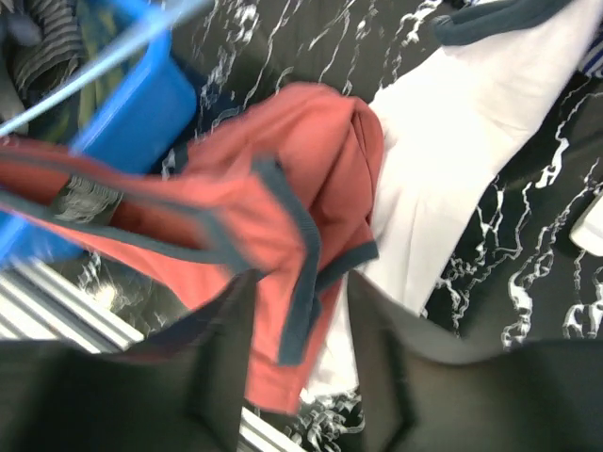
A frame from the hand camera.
Measured from the gripper's fingertips, which is closer: the red garment at pixel (323, 137) or the blue bin at pixel (128, 134)? Answer: The red garment.
Is the white garment at pixel (459, 115) left of the robot's gripper in this frame? (Y/N) Answer: N.
